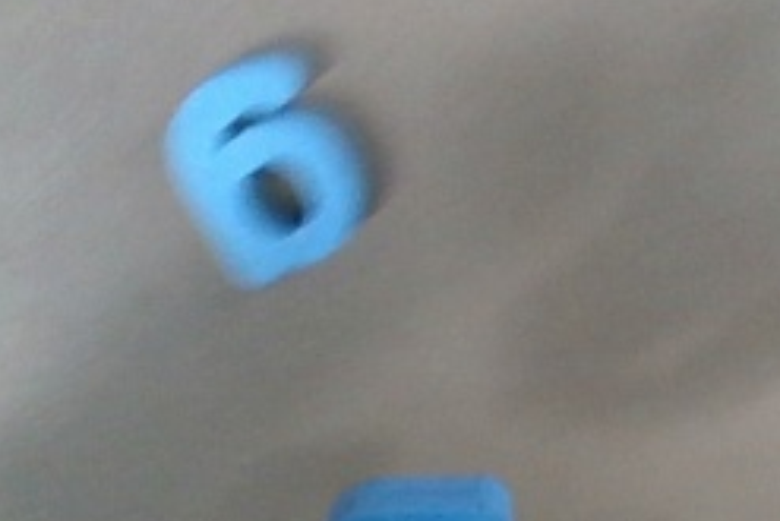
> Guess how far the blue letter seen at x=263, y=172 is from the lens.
roughly 190 mm
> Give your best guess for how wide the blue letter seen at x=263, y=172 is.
roughly 26 mm
